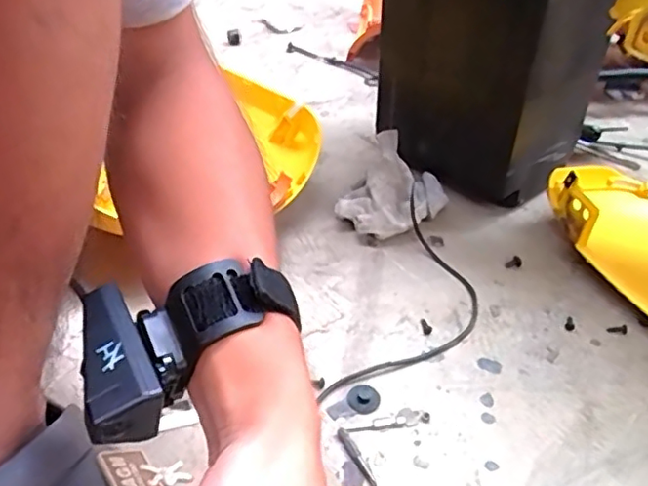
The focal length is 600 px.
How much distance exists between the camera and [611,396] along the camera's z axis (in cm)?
47.7

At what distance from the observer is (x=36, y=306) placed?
0.275 meters

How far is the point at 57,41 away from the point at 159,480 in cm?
26.7

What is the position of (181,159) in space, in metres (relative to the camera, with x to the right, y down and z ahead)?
(-0.071, -0.041, 0.302)

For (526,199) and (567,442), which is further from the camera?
(526,199)

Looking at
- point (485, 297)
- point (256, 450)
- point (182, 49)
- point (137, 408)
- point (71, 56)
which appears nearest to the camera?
point (71, 56)

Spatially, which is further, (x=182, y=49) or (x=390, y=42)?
(x=390, y=42)

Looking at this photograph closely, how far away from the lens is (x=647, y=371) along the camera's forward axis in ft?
1.635

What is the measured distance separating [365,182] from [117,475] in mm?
402

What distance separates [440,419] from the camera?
0.459m

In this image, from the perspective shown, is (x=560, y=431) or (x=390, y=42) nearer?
(x=560, y=431)

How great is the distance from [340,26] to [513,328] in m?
0.730

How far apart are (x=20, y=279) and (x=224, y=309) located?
0.277ft

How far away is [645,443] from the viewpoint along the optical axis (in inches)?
17.59

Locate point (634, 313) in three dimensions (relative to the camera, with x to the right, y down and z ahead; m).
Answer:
(0.282, 0.064, 0.535)

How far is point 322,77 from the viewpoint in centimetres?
92.8

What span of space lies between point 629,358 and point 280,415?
1.287 feet

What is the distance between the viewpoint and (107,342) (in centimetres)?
27.1

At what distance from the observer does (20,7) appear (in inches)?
7.20

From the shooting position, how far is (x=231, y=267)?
11.01 inches

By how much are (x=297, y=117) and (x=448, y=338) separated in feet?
0.981

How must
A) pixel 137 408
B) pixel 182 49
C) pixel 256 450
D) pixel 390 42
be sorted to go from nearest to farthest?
pixel 256 450 → pixel 137 408 → pixel 182 49 → pixel 390 42

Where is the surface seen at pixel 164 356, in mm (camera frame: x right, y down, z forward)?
(-72, 51, 274)
